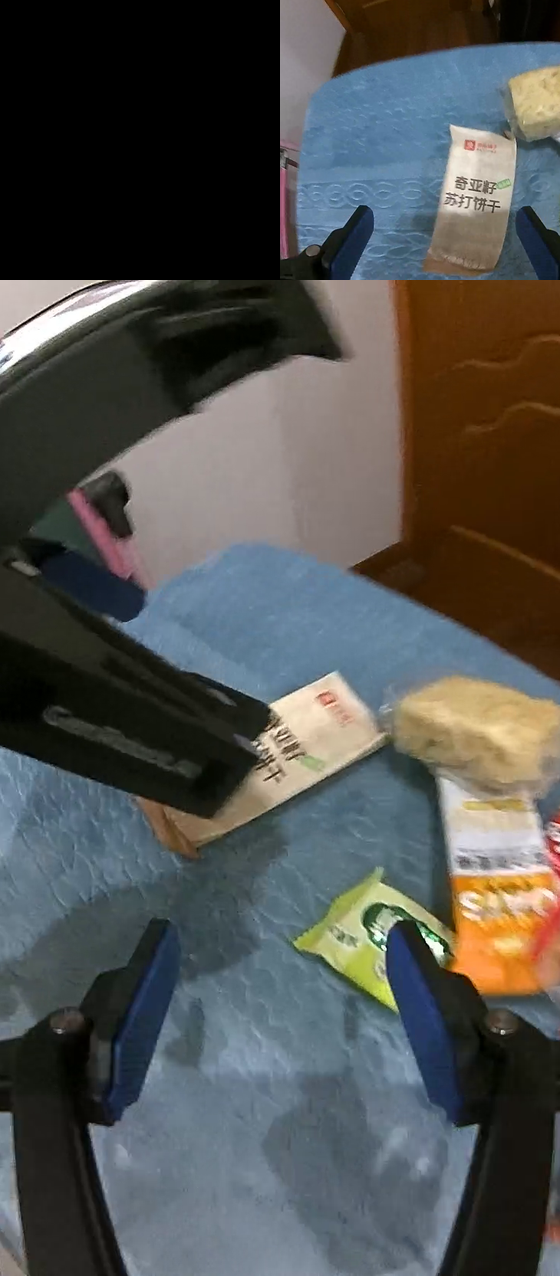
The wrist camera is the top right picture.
Q: 1 inch of clearance, enough for the beige cracker packet near (477, 192)?
A: no
Q: Estimate the distance that separates the beige cracker packet near (477, 192) and the blue-clothed table near (389, 127). Measure in inches. Round it.
A: roughly 4 inches
Q: Seen from the camera, which is farther off, the blue-clothed table near (389, 127) or the beige cracker packet near (477, 192)?
A: the blue-clothed table
